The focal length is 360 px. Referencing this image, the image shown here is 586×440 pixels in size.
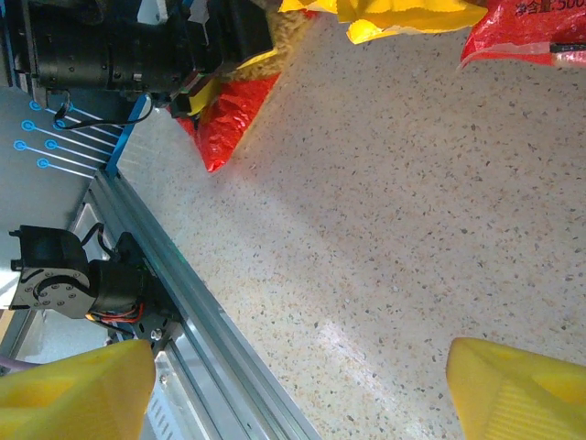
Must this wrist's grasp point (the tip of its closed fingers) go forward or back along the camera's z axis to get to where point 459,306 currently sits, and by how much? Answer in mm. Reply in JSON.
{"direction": "forward", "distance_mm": 139}

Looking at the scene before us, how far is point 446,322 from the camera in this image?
0.771 ft

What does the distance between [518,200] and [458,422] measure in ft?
0.467

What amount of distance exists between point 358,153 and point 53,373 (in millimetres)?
274

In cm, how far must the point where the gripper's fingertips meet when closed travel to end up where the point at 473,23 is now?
17.2

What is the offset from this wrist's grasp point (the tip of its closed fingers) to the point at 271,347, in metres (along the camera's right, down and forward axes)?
(-0.022, 0.077, 0.229)

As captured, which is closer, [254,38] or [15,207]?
[254,38]

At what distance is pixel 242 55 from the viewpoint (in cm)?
30.1

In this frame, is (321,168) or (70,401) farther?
(321,168)

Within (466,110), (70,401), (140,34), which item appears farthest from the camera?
(140,34)

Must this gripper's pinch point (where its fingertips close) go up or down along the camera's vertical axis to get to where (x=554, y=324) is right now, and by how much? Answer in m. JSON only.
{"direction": "down", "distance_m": 0.022}

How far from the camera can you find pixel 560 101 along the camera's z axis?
22.0cm

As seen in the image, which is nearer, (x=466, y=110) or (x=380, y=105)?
(x=466, y=110)

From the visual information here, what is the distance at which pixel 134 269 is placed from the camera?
18.04 inches

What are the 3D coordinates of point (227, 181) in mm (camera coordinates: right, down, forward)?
(-77, -49, 415)

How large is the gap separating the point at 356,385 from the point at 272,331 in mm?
93

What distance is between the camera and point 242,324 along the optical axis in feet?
1.154

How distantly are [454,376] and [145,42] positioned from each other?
0.316 metres

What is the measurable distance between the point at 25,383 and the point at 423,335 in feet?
0.744

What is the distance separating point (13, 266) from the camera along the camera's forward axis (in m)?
0.336

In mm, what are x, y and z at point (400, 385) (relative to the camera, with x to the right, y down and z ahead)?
(73, 111, 244)

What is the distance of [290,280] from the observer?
0.325m

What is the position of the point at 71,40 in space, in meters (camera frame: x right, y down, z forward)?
(-0.157, -0.129, 0.250)

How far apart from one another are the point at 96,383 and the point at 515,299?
0.737 feet

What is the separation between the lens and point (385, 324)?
0.260m

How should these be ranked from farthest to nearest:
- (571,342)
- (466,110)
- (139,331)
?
(139,331) > (466,110) > (571,342)

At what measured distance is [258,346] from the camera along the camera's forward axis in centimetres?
33.2
